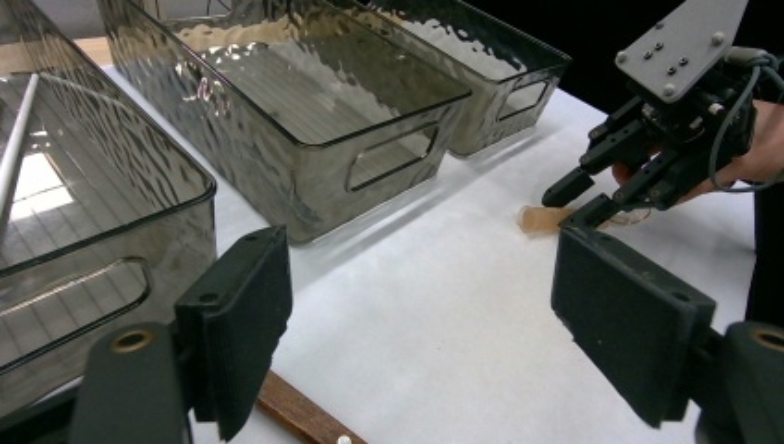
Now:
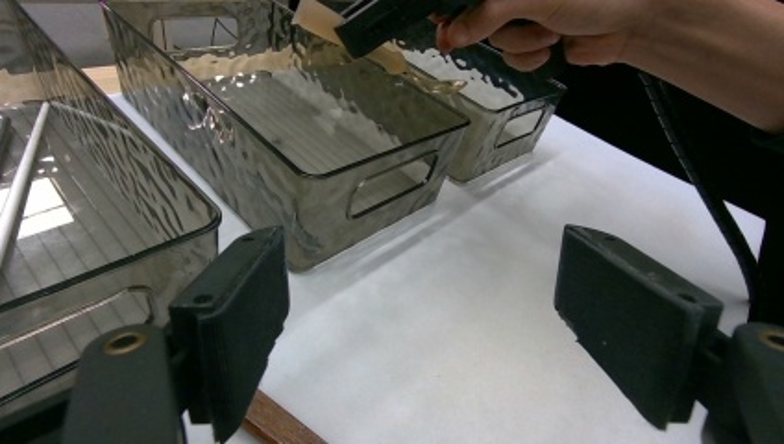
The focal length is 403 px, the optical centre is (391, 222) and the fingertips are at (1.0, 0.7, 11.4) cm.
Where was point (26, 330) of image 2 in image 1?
[21, 299]
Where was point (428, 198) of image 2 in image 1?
[428, 172]
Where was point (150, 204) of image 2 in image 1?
[145, 176]
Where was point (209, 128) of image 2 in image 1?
[204, 100]
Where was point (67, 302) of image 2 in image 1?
[60, 272]
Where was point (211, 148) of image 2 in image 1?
[207, 121]
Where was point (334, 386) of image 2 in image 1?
[334, 358]
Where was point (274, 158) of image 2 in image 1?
[271, 128]
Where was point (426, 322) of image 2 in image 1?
[426, 296]
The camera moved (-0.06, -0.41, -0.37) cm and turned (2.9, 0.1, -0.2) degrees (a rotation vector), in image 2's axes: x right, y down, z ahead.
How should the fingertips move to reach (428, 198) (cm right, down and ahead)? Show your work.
Same point in image 1: (428, 172)
Lens distortion: small
Corrected for the turn = (428, 172) rotated by (-2.9, -0.1, 0.2) degrees = (427, 193)
Shift in y = 193 - 198 = -5 px, too small to triangulate
Estimated depth ≈ 32.7 cm
Right of the camera = (x - centre x) * depth / focal length = (428 - 391) * 32.7 / 403 = 3.0 cm
Down from the camera = (y - centre y) * depth / focal length = (198 - 222) * 32.7 / 403 = -1.9 cm
Offset = (right, down, depth) - fingertips = (3.0, -1.9, 32.7) - (1.0, 0.7, 11.4) = (2.0, -2.6, 21.3) cm
If I closed now, would that point be between the fingertips? no
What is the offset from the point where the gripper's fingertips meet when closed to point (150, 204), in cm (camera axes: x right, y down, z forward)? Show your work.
Same point in image 1: (145, 176)
Lens distortion: small
Corrected for the turn = (145, 176) rotated by (-2.9, -0.1, 0.2) degrees = (145, 196)
Shift in y = 196 - 204 = -8 px, too small to triangulate
Estimated depth ≈ 22.5 cm
Right of the camera = (x - centre x) * depth / focal length = (150 - 391) * 22.5 / 403 = -13.5 cm
Down from the camera = (y - centre y) * depth / focal length = (204 - 222) * 22.5 / 403 = -1.0 cm
Offset = (right, down, depth) - fingertips = (-13.5, -1.0, 22.5) - (1.0, 0.7, 11.4) = (-14.5, -1.7, 11.1) cm
If I closed now, would that point be between the fingertips? no
